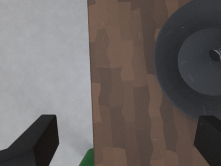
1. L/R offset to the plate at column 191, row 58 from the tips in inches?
right: 3.5
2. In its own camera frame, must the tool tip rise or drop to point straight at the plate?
up
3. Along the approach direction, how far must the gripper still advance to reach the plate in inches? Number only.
4.5
